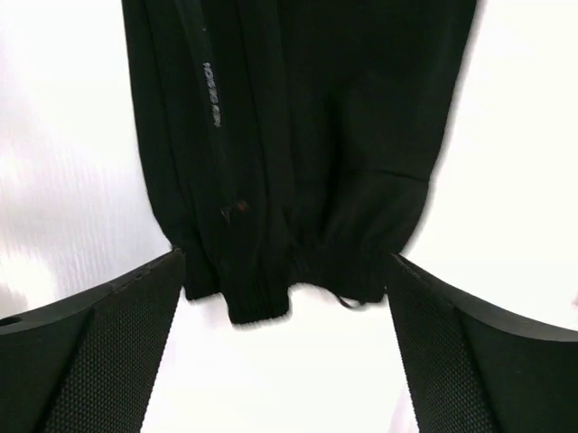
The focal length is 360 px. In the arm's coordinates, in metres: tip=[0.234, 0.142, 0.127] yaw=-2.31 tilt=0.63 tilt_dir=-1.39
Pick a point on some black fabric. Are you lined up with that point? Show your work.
Black fabric: pixel (292, 116)
Spot straight below the gripper: (229, 193)
Offset right in the picture ≈ 0.050 m
Offset up in the picture ≈ 0.044 m
Picture right, in the arm's axes = (cos(yaw), sin(yaw)) = (cos(-2.31), sin(-2.31)) = (-0.674, -0.739)
Picture up, in the arm's axes = (-sin(yaw), cos(yaw)) = (0.739, -0.674)
Move = offset right × picture right + offset up × picture up = 0.050 × (-0.674, -0.739) + 0.044 × (0.739, -0.674) = (-0.001, -0.067) m
New position = tip + move = (0.234, 0.142) + (-0.001, -0.067) = (0.233, 0.075) m
Length of the move = √((-0.001)² + (-0.067)²) = 0.067 m
Lined up (within 0.02 m)? 0.067 ≥ 0.02, so no
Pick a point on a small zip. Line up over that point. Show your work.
Small zip: pixel (191, 13)
Spot straight below the gripper: (229, 193)
Offset right in the picture ≈ -0.012 m
Offset up in the picture ≈ 0.104 m
Picture right, in the arm's axes = (cos(yaw), sin(yaw)) = (cos(-2.31), sin(-2.31)) = (-0.674, -0.739)
Picture up, in the arm's axes = (-sin(yaw), cos(yaw)) = (0.739, -0.674)
Move = offset right × picture right + offset up × picture up = -0.012 × (-0.674, -0.739) + 0.104 × (0.739, -0.674) = (0.085, -0.061) m
New position = tip + move = (0.234, 0.142) + (0.085, -0.061) = (0.319, 0.081) m
Length of the move = √(0.085² + (-0.061)²) = 0.105 m
Lined up before moving (within 0.02 m)? 0.105 ≥ 0.02, so no
